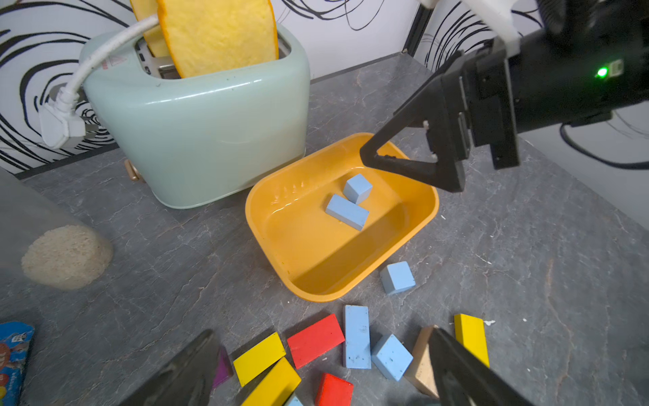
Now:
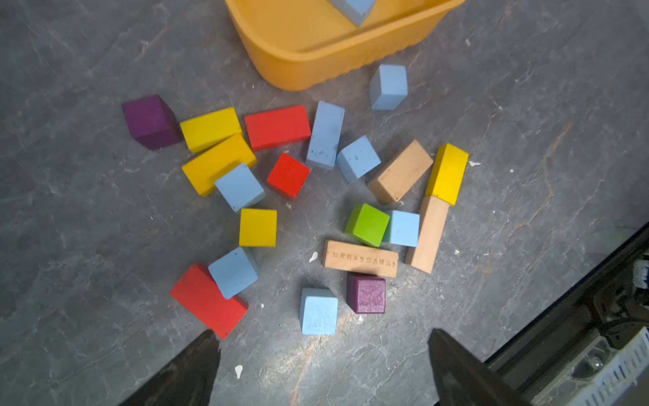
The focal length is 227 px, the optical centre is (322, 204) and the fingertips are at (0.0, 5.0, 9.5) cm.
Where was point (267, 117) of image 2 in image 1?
[306, 334]
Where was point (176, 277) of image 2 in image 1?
out of view
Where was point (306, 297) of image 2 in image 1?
out of view
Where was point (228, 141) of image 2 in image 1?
[276, 368]
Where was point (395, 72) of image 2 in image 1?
[400, 267]
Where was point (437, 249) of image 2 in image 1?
out of view
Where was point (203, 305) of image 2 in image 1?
out of view
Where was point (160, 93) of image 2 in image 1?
[214, 331]
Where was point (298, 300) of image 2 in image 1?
out of view
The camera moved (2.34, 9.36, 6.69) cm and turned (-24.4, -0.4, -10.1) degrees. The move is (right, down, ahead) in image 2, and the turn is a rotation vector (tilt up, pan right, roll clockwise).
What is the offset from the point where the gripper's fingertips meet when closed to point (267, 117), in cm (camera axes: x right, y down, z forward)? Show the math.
Match in image 1: (306, 334)
Lens distortion: small, but non-square pixels can throw off triangulation
Depth by eye ≈ 22.0 cm
Right of the camera ≈ -5.4 cm
Down from the camera ≈ -7.8 cm
From the fingertips = (right, down, depth) - fingertips = (-5.4, -7.8, 22.0) - (0.0, 5.0, 9.5) = (-5.4, -12.8, 12.5) cm
Between the fingers? no
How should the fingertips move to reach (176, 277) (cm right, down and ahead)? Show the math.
Match in image 1: out of view, so can't triangulate
Depth by eye ≈ 20.5 cm
Right of the camera ≈ -13.2 cm
Down from the camera ≈ 6.2 cm
From the fingertips = (right, down, depth) - fingertips = (-13.2, 6.2, 20.5) - (0.0, 5.0, 9.5) = (-13.2, 1.2, 11.0) cm
Between the fingers? no
